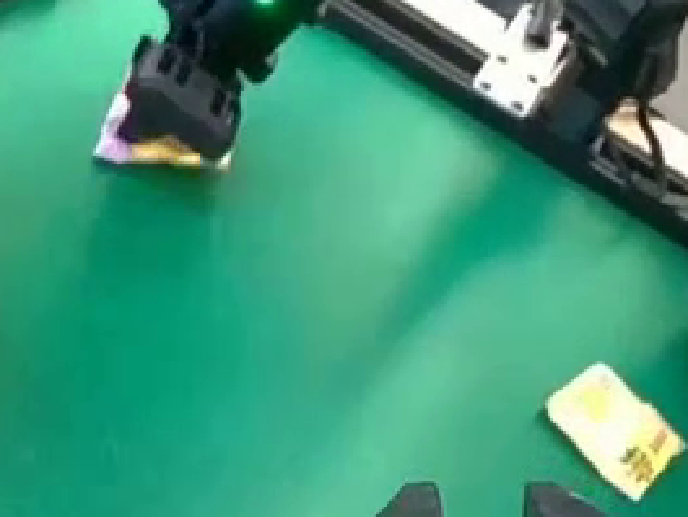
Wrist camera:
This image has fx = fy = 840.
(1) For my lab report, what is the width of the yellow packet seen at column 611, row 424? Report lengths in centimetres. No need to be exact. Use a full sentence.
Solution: The estimated width of the yellow packet seen at column 611, row 424 is 8 centimetres.
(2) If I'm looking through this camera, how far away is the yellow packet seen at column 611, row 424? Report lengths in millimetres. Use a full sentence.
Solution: Relative to the camera, the yellow packet seen at column 611, row 424 sits at a depth of 522 millimetres.
